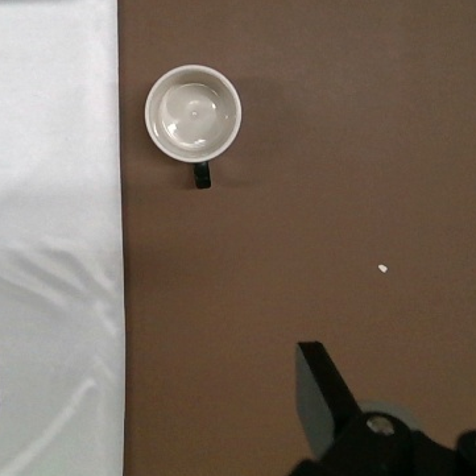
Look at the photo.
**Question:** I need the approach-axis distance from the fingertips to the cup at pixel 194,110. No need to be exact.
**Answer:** 0.43 metres

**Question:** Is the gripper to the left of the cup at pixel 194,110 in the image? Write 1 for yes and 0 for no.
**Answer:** 1

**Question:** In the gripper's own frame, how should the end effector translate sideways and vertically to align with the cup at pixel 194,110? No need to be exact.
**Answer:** right by 0.03 metres, up by 0.07 metres

